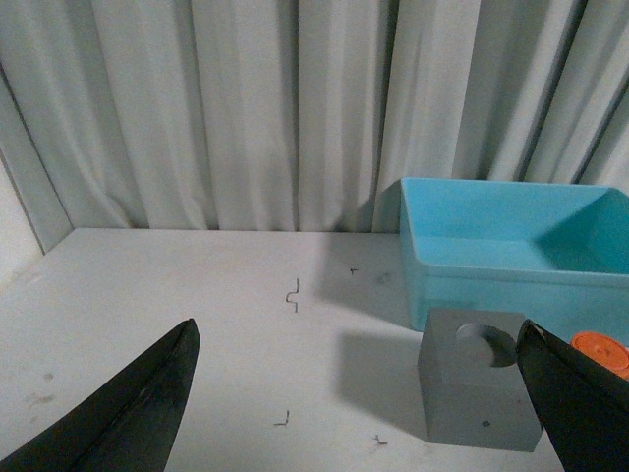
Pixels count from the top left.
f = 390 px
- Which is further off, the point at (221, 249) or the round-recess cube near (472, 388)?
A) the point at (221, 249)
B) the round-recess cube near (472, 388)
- A)
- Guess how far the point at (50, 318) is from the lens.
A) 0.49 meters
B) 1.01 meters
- A)
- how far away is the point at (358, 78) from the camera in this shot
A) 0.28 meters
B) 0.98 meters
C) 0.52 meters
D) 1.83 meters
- C)
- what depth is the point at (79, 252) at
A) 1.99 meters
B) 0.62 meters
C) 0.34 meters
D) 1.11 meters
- B)
